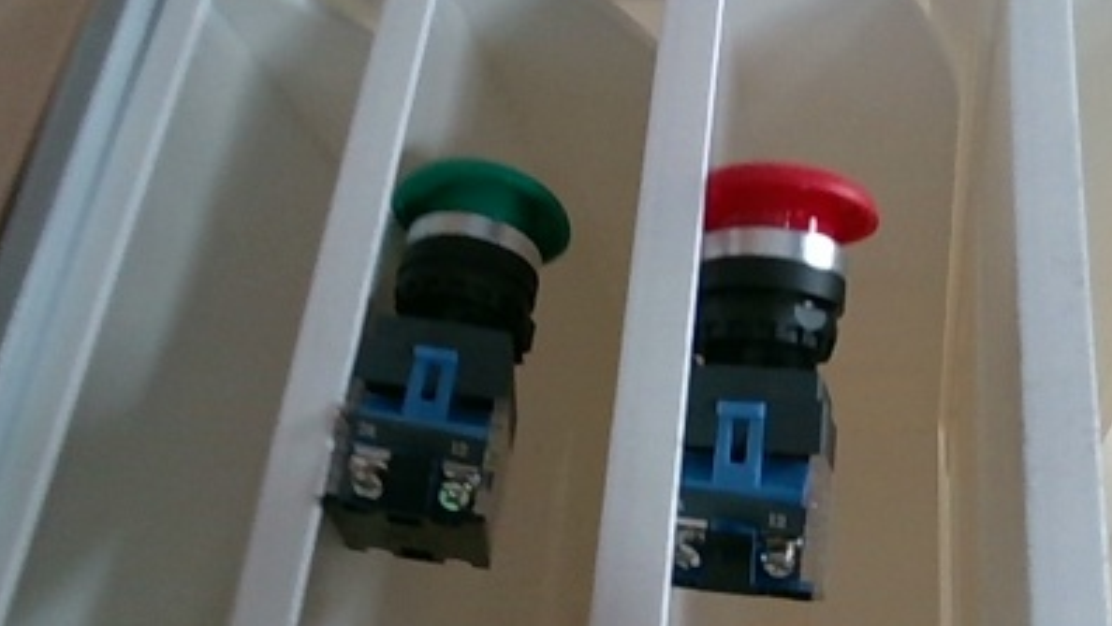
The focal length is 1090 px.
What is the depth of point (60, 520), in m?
0.223
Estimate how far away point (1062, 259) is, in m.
0.187
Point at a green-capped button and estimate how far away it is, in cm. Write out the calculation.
Position in the image: (487, 189)
Endpoints: (399, 183), (568, 221)
Size in the image = √((568 − 399)² + (221 − 183)²) = 173 px
Real size ≈ 3.6 cm
Depth = focal length × real size / size in the image = 1090 × 3.6 / 173 = 22.7 cm
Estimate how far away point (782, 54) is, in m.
0.253
